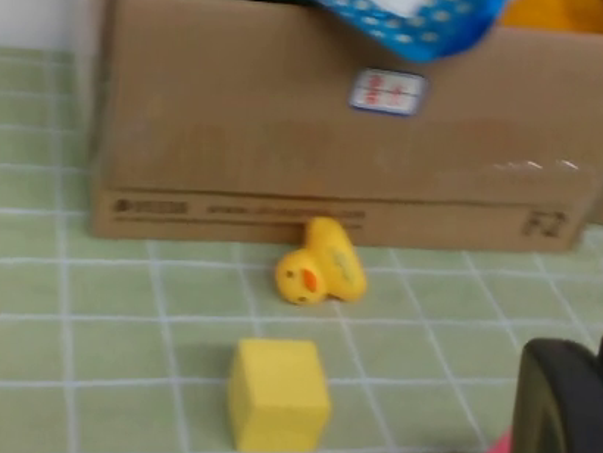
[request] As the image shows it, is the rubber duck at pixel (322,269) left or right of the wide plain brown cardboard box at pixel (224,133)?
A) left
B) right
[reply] B
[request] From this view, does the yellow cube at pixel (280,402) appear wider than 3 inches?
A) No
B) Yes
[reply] A
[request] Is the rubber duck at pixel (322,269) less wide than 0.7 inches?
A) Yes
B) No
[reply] B
